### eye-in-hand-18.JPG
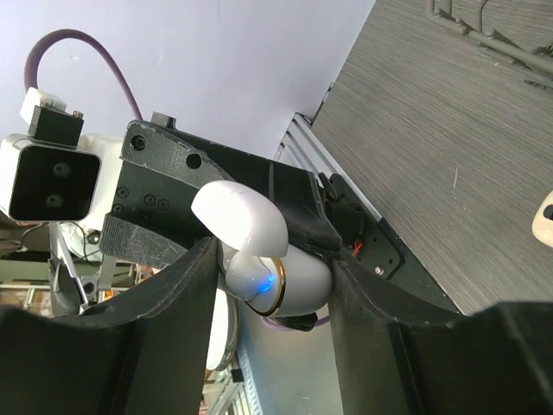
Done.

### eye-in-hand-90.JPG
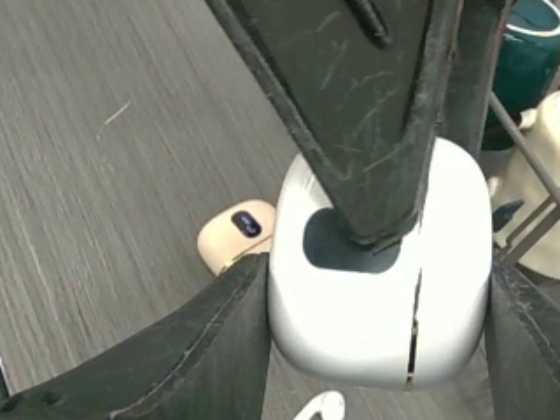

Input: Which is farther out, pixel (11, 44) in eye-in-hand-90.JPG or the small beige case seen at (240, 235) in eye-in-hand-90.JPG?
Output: Pixel (11, 44) in eye-in-hand-90.JPG
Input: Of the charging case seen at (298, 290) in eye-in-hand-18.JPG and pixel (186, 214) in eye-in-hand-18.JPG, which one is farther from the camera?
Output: Pixel (186, 214) in eye-in-hand-18.JPG
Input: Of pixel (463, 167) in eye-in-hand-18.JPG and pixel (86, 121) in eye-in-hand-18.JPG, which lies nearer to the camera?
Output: Pixel (463, 167) in eye-in-hand-18.JPG
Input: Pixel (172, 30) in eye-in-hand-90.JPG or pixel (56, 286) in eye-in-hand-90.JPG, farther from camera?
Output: Pixel (172, 30) in eye-in-hand-90.JPG
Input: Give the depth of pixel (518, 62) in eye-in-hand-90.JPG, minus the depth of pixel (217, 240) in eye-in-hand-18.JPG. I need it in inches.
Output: 10.1 inches
